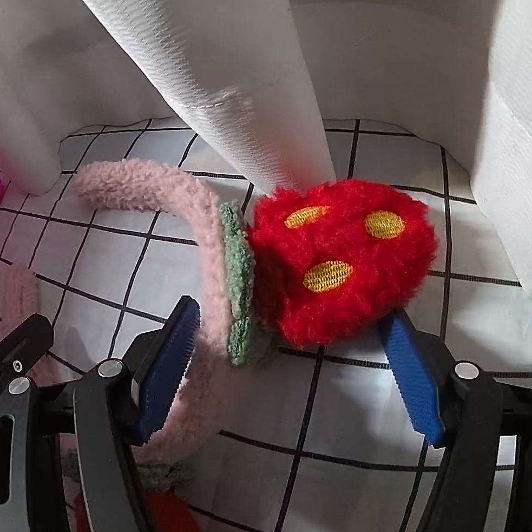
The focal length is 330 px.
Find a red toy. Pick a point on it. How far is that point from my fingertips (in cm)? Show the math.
Where the fingertips would meet: at (291, 316), depth ≈ 12.9 cm
Red toy: at (342, 253), depth ≈ 10.6 cm
Ahead = object depth − fingertip depth = 10.6 − 12.9 = -2.3 cm
Right of the fingertips ≈ 1.6 cm
Down from the fingertips ≈ -2.7 cm
Total distance = √(ahead² + right² + down²) = √((-2.3)² + 1.6² + (-2.7)²) = 3.9 cm
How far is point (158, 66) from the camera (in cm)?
8.2
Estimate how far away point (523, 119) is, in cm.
8.5
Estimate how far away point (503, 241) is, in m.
0.128
